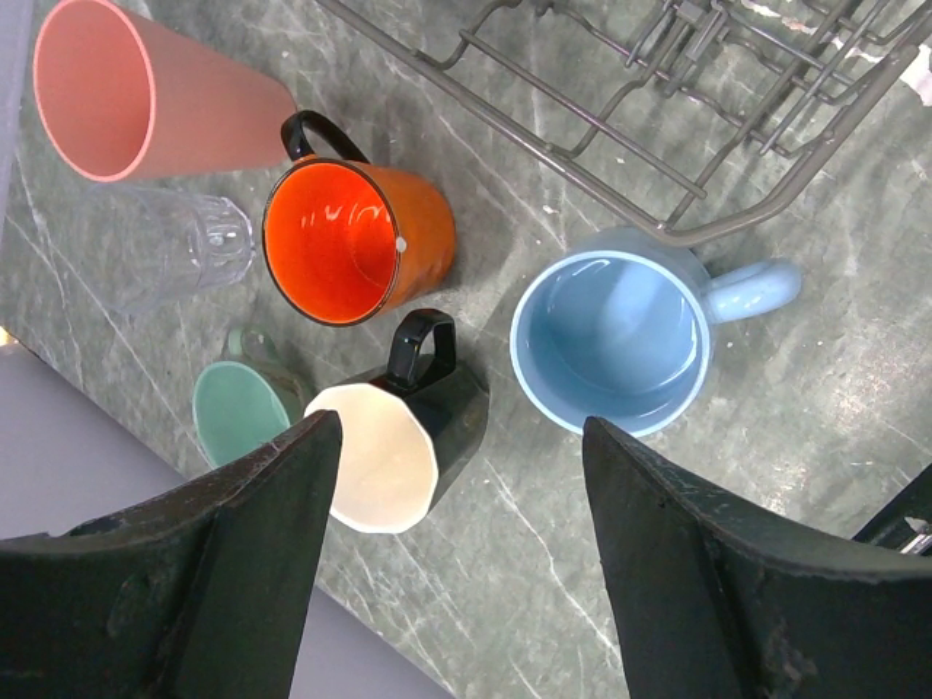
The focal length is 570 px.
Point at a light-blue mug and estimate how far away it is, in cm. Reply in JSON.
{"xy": [613, 326], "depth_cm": 33.7}
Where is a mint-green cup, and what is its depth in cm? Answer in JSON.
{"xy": [251, 399], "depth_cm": 44.0}
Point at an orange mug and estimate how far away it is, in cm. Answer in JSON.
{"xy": [360, 239], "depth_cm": 38.3}
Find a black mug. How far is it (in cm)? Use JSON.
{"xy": [415, 414], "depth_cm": 28.2}
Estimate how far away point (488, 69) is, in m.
0.335
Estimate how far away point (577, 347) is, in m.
0.346
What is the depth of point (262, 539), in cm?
9.5
